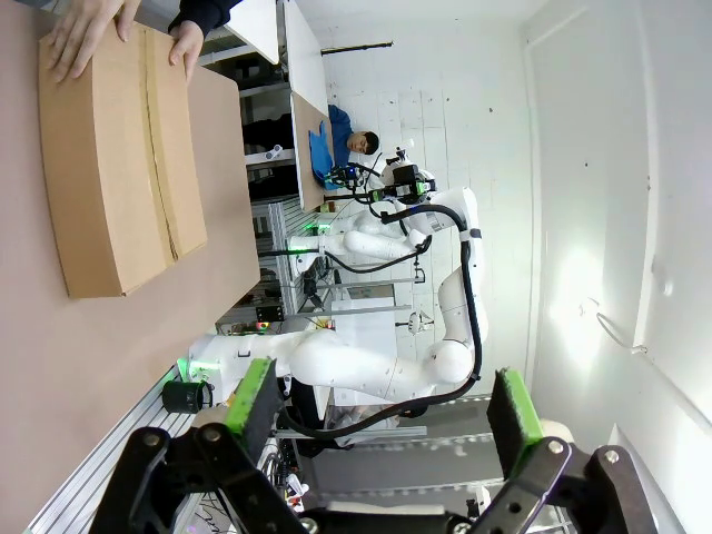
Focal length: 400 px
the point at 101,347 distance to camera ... 0.49 metres
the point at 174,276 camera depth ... 0.72 metres
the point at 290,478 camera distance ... 1.28 metres
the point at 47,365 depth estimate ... 0.38 metres
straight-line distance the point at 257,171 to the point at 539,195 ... 2.37 metres
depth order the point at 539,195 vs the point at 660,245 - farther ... the point at 539,195
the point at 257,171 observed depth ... 2.85 metres
